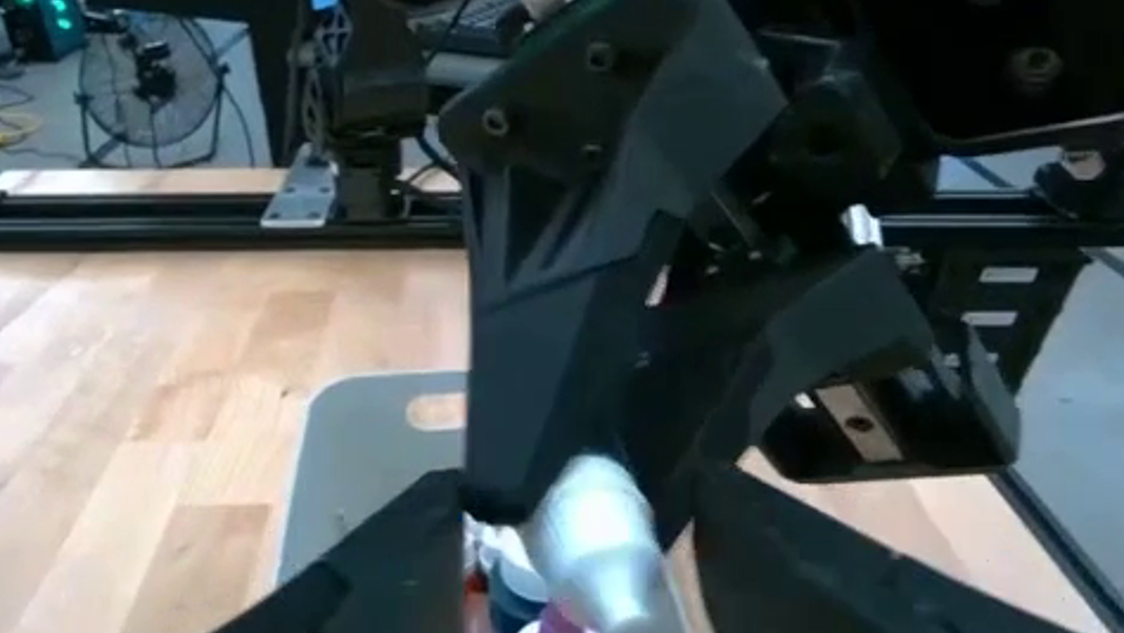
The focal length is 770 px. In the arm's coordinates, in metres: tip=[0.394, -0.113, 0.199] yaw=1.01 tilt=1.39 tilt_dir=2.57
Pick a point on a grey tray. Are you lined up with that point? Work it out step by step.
Grey tray: pixel (366, 451)
Going straight down, the gripper lands at: (573, 483)
Offset right in the picture ≈ -0.064 m
Offset up in the picture ≈ 0.181 m
Picture right, in the arm's axes = (cos(yaw), sin(yaw)) = (cos(1.01), sin(1.01)) = (0.532, 0.847)
Picture up, in the arm's axes = (-sin(yaw), cos(yaw)) = (-0.847, 0.532)
Move = offset right * picture right + offset up * picture up = -0.064 * (0.532, 0.847) + 0.181 * (-0.847, 0.532) = (-0.187, 0.042) m
Goal = tip + move = (0.394, -0.113) + (-0.187, 0.042) = (0.207, -0.071) m
Length of the move = sqrt((-0.187)^2 + 0.042^2) = 0.192 m
Lined up (within 0.02 m)? 0.192 >= 0.02, so no
